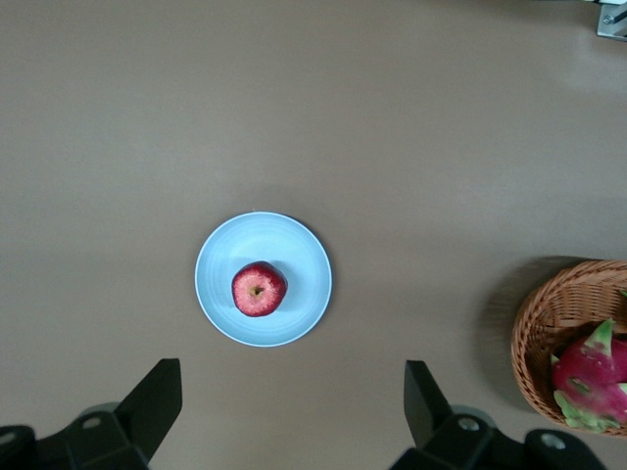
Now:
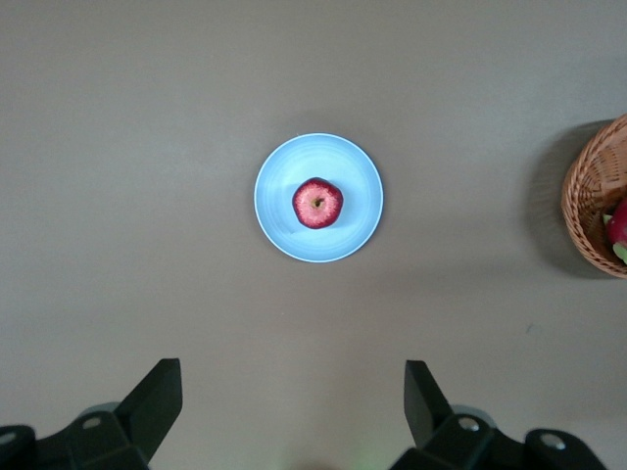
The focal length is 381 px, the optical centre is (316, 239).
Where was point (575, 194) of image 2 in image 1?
[526, 330]
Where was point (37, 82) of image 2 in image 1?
out of view
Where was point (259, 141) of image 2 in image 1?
[214, 205]
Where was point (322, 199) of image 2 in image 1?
[262, 288]
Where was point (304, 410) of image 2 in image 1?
out of view
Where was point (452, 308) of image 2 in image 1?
[383, 416]
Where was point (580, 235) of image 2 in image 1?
[523, 374]
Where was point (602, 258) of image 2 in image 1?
[542, 401]
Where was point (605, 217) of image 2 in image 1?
[553, 358]
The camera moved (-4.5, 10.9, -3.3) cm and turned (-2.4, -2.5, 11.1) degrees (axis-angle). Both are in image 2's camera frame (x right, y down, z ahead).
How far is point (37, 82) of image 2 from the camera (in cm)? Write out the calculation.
Match in image 1: out of view, so can't triangulate
Estimated depth ≈ 59.9 cm
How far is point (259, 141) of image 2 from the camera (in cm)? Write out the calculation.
Match in image 1: (214, 205)
Lens distortion: small
Corrected for the turn = (214, 205) rotated by (2.4, 2.5, -11.1) degrees = (225, 208)
Disparity in y = 208 - 141 = 67 px
Pixels from centre = 208 - 239 = -31 px
Depth = (focal length × move down - pixels from centre × move ahead) / disparity = (381 × 10.9 - (-31) × (-3.3)) / 67 = (4152.9 - 102.3) / 67 = 4050.6 / 67 = 60.5 cm
